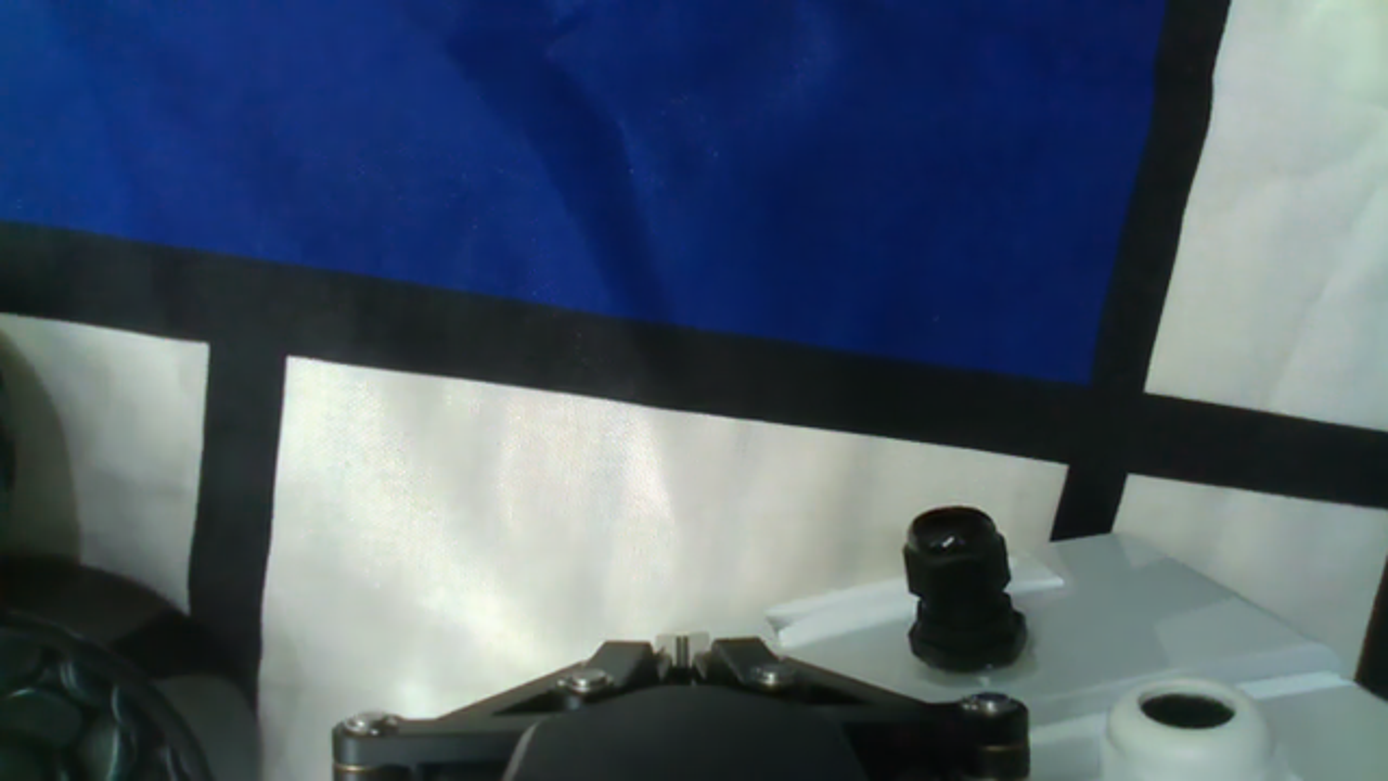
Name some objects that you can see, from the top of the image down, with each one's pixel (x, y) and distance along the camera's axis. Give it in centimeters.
black round plastic part: [955, 558], 21.7 cm
black round plastic part: [74, 710], 25.7 cm

